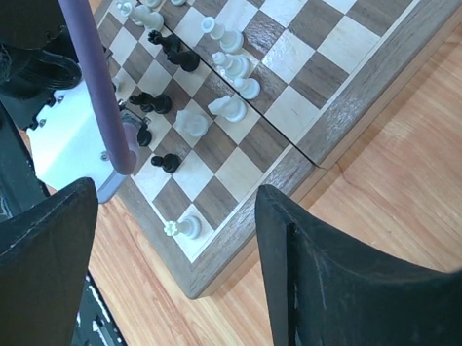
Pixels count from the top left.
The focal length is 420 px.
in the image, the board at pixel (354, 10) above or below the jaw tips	above
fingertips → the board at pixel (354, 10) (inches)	7.9
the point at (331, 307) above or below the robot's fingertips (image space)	below
